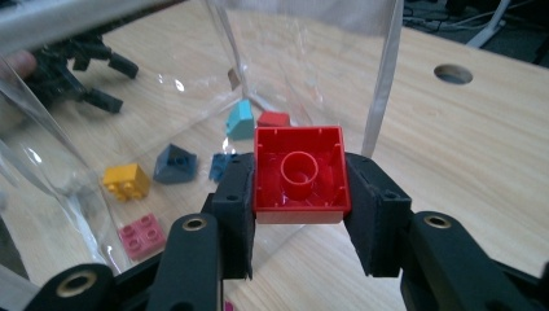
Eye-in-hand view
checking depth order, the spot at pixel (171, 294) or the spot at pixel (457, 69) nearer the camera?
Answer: the spot at pixel (171, 294)
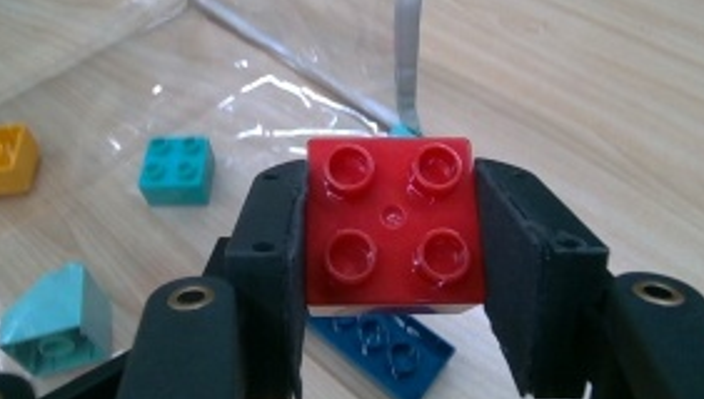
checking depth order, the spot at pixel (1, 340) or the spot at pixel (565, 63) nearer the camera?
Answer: the spot at pixel (1, 340)
